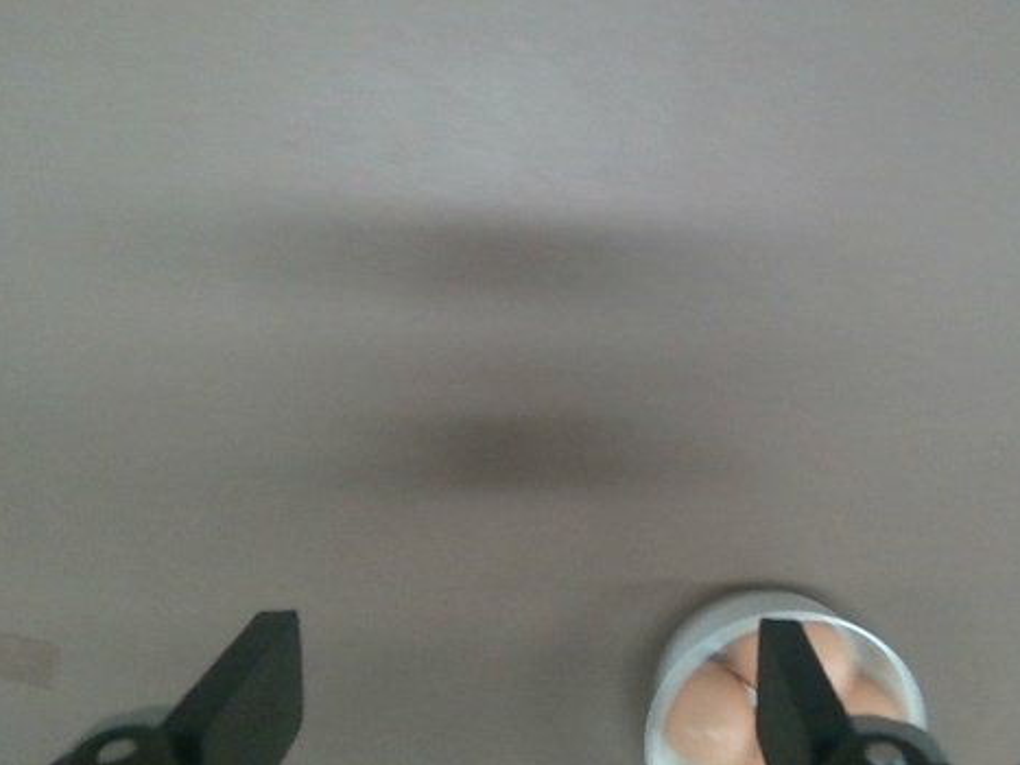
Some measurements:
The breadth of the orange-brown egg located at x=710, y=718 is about 0.04 m.
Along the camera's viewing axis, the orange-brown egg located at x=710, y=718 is 0.36 m out.
